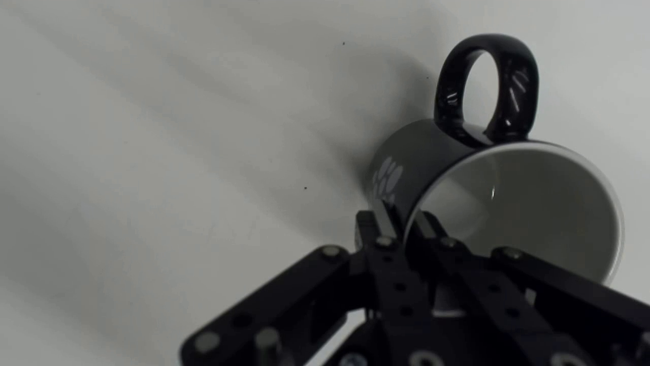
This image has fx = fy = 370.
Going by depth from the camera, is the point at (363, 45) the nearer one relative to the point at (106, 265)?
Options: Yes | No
Yes

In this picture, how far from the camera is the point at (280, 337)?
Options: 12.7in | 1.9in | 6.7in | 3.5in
3.5in

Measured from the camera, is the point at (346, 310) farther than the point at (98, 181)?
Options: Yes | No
No

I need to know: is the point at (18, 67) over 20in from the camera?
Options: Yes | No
No

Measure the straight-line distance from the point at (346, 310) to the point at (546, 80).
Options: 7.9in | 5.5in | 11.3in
7.9in

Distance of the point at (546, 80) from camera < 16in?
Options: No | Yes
Yes

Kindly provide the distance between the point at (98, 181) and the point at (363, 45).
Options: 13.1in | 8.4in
8.4in

